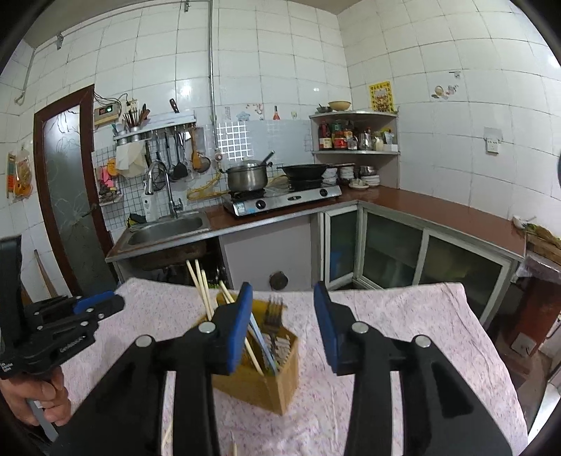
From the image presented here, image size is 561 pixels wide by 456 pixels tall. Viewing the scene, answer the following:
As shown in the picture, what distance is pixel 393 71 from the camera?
4.084 feet

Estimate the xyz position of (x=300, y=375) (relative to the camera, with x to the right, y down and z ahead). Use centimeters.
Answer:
(3.5, 25.5, 31.7)

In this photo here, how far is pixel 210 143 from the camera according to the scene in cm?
138.9

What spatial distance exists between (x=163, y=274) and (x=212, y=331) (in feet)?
4.965

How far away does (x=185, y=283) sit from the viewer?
49.69 inches

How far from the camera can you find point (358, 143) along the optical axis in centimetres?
157.5

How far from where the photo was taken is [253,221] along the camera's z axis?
1.097 m

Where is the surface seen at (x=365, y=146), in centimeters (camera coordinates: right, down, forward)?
(66.7, -66.6, 152.8)

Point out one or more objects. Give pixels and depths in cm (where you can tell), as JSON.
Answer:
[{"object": "pot", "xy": [247, 176], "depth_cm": 119.5}, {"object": "blue-handled utensil", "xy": [261, 341]}, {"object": "sink", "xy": [165, 228], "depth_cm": 116.9}, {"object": "door", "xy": [69, 196]}]

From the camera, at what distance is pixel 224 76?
4.165 ft

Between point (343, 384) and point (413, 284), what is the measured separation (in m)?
1.014

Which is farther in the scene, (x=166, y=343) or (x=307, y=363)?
(x=307, y=363)

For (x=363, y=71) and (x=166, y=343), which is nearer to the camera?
(x=166, y=343)

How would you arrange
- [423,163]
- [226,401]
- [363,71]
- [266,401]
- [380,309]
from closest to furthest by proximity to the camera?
[266,401]
[226,401]
[380,309]
[423,163]
[363,71]

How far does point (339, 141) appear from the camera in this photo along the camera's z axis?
1.589 m

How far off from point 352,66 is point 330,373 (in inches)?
93.20

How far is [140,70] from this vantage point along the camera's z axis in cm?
97.2

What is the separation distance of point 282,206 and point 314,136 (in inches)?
35.90
